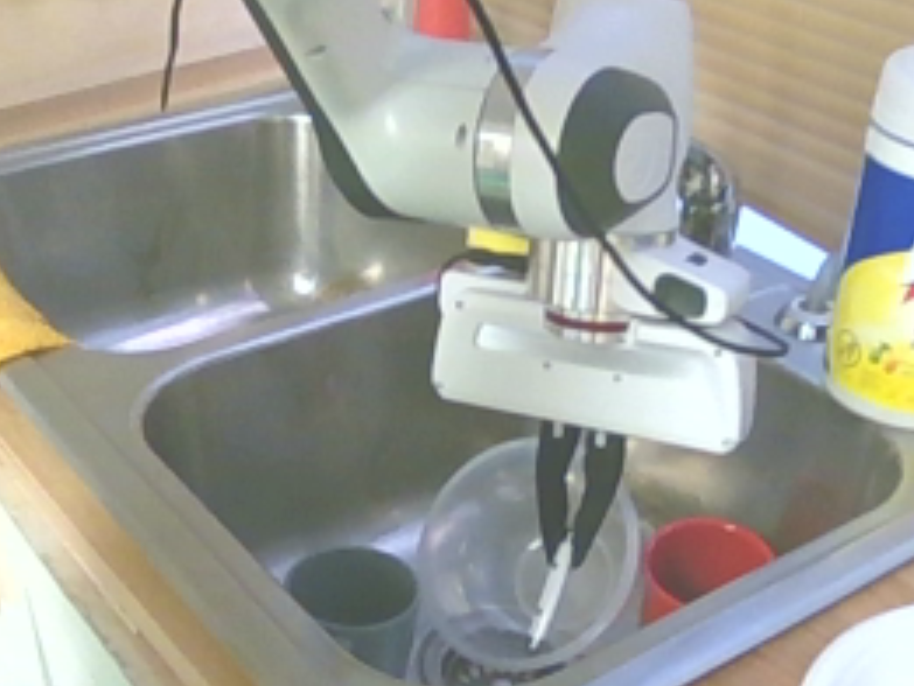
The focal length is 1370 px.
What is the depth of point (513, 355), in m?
0.841
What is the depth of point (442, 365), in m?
0.865
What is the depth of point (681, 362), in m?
0.796
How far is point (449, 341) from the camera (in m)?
0.857
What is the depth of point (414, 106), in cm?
69.6
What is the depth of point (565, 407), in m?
0.836
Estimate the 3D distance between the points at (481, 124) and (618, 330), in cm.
17.2
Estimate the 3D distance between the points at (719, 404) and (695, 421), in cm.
1.9
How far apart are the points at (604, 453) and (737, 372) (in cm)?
10.4
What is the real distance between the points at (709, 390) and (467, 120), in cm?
21.9
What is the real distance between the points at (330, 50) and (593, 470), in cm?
31.7
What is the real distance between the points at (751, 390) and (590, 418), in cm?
9.7
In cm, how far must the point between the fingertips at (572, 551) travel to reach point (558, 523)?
2.6
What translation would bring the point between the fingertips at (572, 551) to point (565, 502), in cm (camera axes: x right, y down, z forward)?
-0.7, -3.2, -2.2
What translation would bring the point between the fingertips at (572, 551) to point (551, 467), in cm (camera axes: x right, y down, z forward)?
-1.6, -5.4, -2.6
